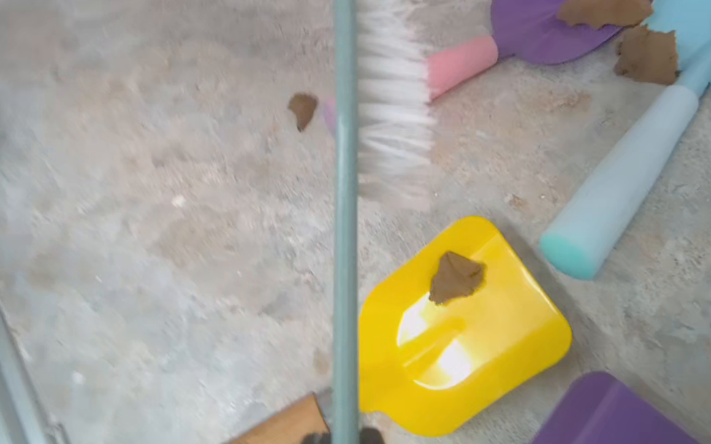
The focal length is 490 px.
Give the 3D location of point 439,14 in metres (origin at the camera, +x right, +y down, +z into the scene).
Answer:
(0.054, -0.126, 0.310)

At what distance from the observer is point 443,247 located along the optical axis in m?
0.24

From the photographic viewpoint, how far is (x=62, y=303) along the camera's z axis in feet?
1.03

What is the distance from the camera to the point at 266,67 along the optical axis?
33.7cm

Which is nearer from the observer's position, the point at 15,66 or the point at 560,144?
the point at 560,144

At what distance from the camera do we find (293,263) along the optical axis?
0.28 meters

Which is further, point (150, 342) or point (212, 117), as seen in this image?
point (212, 117)

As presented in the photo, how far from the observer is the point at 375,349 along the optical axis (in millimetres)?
239

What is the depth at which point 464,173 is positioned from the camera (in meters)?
0.27

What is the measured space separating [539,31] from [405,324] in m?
0.17

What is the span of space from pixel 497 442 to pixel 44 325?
275mm

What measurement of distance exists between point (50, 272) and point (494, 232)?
286mm

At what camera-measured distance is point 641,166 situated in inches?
8.81

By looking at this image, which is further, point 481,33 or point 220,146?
point 220,146

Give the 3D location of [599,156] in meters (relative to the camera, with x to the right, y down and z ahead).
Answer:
(0.123, -0.032, 0.251)

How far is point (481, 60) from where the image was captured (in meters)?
0.28

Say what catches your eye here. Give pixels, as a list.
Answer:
- thin teal brush (345, 50)

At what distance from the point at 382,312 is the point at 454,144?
3.82 inches
